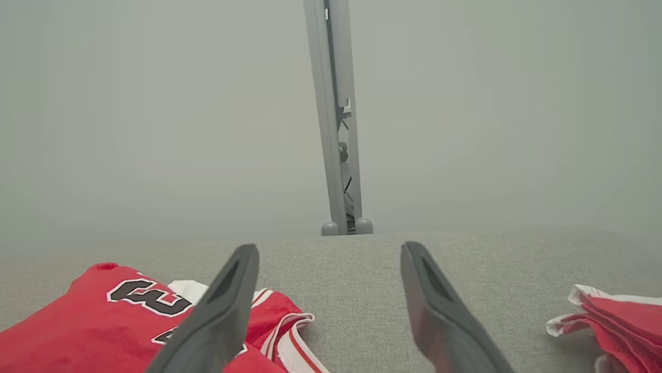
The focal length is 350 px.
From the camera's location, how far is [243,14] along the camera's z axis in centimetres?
65.3

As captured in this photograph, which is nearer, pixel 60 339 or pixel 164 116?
pixel 60 339

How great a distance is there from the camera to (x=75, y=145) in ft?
2.475

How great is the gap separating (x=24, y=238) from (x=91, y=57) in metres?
0.511

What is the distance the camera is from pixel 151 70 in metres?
0.693

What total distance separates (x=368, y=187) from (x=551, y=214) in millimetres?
397

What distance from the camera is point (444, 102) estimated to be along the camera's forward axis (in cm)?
69.0

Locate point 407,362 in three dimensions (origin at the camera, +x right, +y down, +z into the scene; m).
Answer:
(0.060, 0.139, 0.269)

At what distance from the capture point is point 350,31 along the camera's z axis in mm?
658

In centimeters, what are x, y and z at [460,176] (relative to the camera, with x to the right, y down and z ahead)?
(26.6, -2.0, 74.4)

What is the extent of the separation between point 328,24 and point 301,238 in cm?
40.2

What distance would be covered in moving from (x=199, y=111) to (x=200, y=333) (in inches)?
28.08

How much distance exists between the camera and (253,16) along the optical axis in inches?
25.72

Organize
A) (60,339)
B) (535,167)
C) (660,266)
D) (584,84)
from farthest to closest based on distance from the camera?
(535,167) > (584,84) > (660,266) > (60,339)

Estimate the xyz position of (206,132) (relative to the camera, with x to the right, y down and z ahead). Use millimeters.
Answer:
(-256, -109, 735)

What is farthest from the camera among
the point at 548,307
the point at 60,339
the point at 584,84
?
the point at 584,84

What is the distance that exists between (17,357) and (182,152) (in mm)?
569

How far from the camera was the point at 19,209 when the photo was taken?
817 mm

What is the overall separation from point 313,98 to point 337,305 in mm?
463

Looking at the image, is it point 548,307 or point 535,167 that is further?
point 535,167

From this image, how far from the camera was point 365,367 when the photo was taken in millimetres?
268

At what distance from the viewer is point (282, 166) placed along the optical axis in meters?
0.755

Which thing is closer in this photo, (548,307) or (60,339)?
(60,339)
